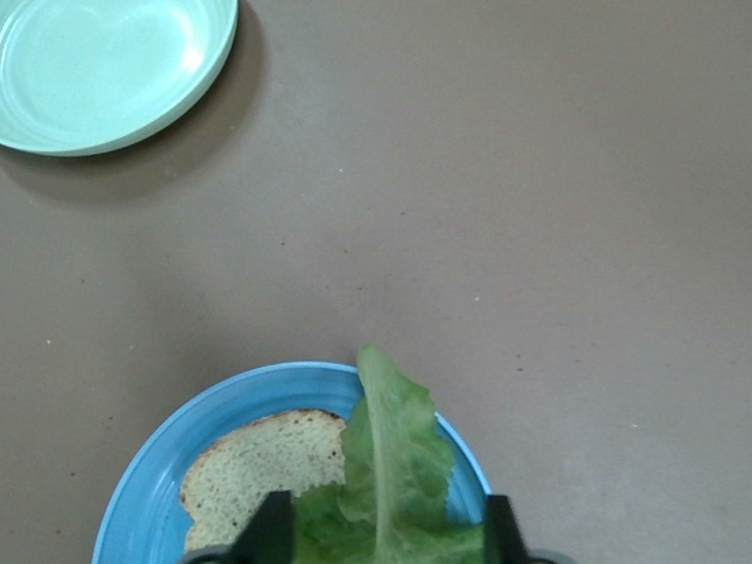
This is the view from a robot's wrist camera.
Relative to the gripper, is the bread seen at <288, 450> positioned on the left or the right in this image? Left
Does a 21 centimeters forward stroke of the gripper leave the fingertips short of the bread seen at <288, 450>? No
